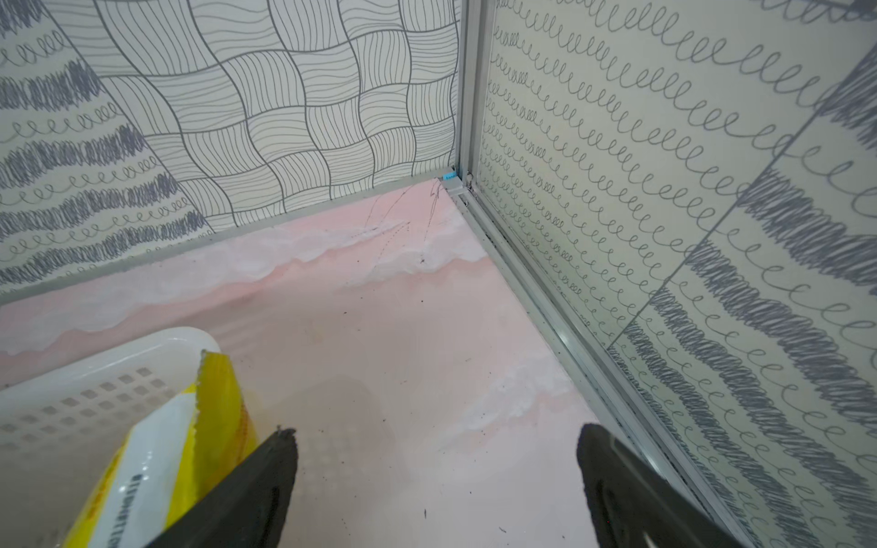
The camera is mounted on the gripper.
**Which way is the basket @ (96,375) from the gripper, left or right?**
left

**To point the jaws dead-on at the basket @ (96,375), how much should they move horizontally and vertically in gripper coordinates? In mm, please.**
220 to the left, then 59 down

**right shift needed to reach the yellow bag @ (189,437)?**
no

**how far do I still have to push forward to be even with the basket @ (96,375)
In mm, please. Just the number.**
83

